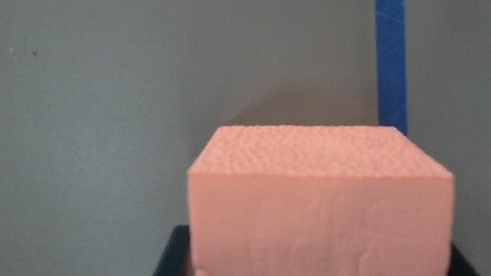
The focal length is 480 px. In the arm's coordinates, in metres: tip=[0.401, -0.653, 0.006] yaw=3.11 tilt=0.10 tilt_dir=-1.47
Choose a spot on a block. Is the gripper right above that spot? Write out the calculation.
Block: at (320, 219)
Where the gripper would land: (303, 236)
Offset right in the picture: about 0.001 m
Offset up in the picture: about 0.025 m
Picture right, in the arm's axes = (cos(yaw), sin(yaw)) = (cos(3.11), sin(3.11)) = (-1.000, 0.032)
Picture up, in the arm's axes = (-sin(yaw), cos(yaw)) = (-0.032, -1.000)
Move = offset right * picture right + offset up * picture up = 0.001 * (-1.000, 0.032) + 0.025 * (-0.032, -1.000) = (-0.002, -0.025) m
Goal = tip + move = (0.401, -0.653) + (-0.002, -0.025) = (0.399, -0.678) m
Distance to move = sqrt((-0.002)^2 + (-0.025)^2) = 0.025 m
Lined up (within 0.02 m)? 0.025 >= 0.02, so no
